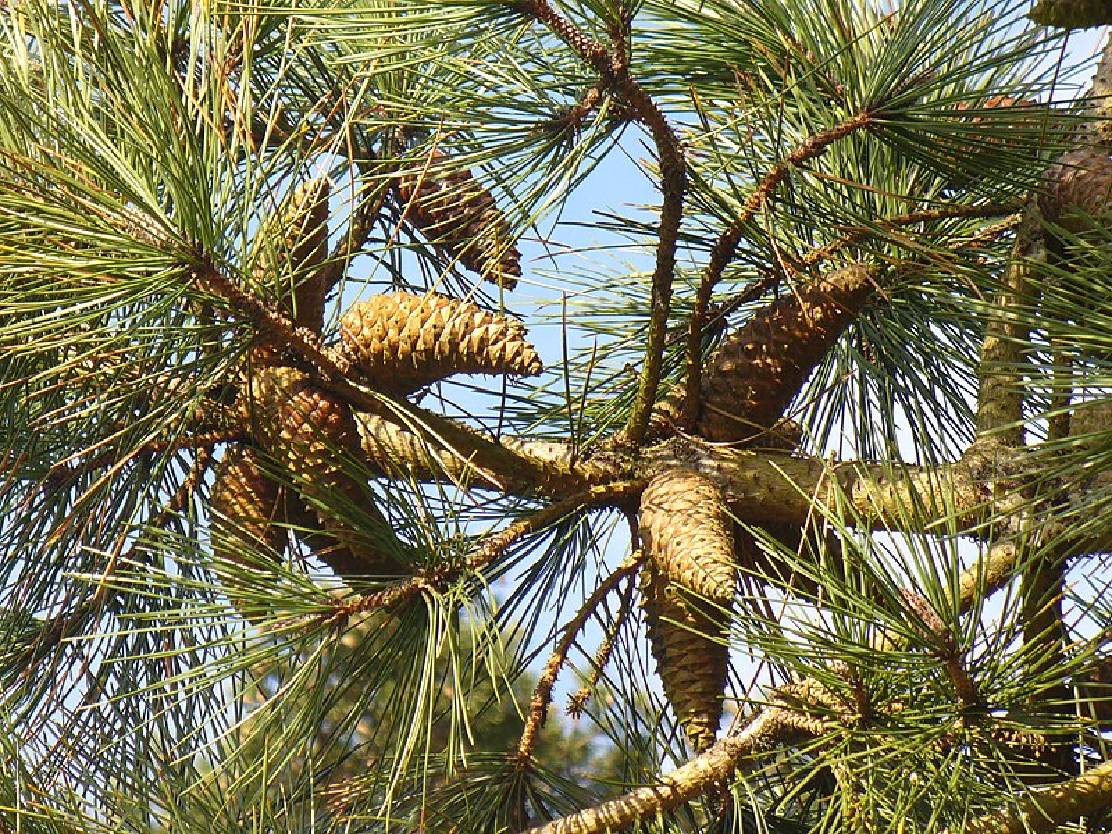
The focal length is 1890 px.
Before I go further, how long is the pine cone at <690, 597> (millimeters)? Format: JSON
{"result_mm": 125}
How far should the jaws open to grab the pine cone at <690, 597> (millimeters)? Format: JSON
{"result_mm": 39}
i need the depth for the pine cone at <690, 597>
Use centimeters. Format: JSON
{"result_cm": 84.2}
